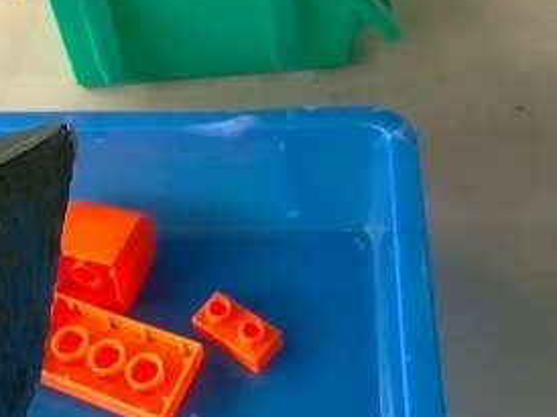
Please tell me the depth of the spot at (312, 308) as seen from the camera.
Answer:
29.4 centimeters.
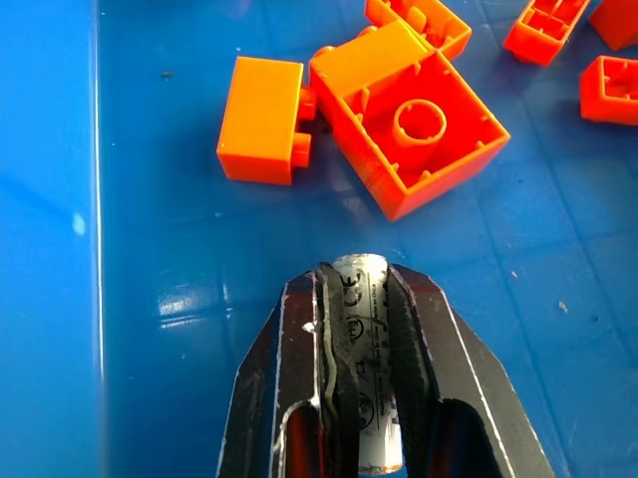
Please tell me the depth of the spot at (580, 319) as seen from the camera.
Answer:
10.8 centimeters.
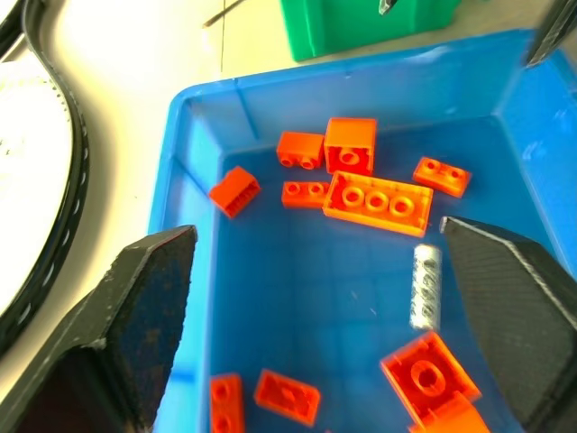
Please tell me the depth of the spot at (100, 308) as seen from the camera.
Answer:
6.1 centimeters.
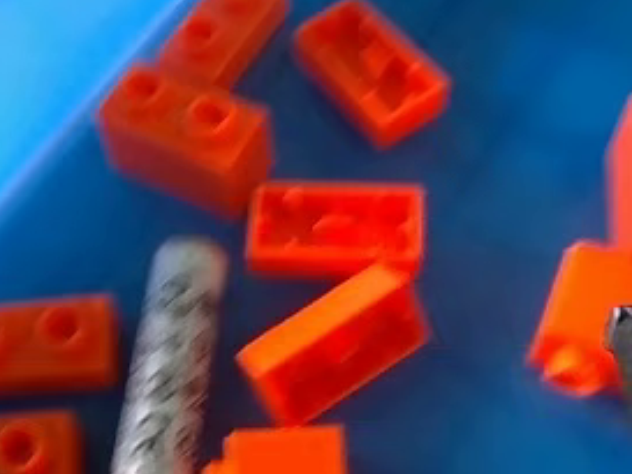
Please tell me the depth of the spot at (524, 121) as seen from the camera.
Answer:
18.7 centimeters.
